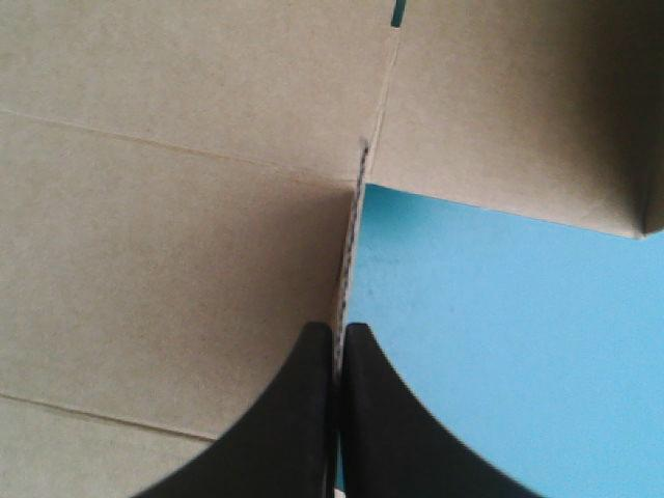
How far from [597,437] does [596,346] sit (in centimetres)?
5.3

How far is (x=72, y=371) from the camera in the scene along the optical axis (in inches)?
8.37

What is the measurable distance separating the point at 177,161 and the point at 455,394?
0.615 ft

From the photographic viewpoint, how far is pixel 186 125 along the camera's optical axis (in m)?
0.232

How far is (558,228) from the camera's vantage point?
0.298m

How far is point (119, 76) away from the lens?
230 millimetres

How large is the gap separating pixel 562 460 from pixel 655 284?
11.8 cm

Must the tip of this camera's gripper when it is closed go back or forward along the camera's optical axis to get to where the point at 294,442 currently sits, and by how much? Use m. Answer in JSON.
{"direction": "back", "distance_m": 0.050}

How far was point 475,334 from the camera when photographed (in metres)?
0.282

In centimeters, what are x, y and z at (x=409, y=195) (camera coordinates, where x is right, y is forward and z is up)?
(4.2, 27.5, 1.6)

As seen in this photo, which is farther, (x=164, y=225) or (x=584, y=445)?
(x=584, y=445)

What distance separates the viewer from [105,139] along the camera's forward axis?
8.94 inches

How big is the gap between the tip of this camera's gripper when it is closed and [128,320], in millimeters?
130

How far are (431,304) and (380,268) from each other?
0.035 metres

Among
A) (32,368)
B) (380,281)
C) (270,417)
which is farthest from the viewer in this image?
(380,281)

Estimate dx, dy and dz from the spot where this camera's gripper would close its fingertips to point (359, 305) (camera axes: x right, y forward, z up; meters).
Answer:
(0.014, 0.142, -0.009)

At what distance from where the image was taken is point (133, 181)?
0.227m

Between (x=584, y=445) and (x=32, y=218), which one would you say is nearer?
(x=32, y=218)

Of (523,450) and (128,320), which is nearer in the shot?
(128,320)

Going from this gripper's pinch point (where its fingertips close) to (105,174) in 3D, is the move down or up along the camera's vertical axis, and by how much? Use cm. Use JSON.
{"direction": "up", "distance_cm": 5.4}

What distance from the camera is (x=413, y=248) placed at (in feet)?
0.900

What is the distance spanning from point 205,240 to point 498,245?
0.527ft

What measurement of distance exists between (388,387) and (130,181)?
0.176 metres

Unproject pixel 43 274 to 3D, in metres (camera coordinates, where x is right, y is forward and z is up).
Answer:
(-0.121, 0.217, -0.021)

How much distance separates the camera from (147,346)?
218 mm

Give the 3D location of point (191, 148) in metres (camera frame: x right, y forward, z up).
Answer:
(-0.063, 0.232, 0.034)

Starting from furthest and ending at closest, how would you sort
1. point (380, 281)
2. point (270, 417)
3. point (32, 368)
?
point (380, 281)
point (32, 368)
point (270, 417)
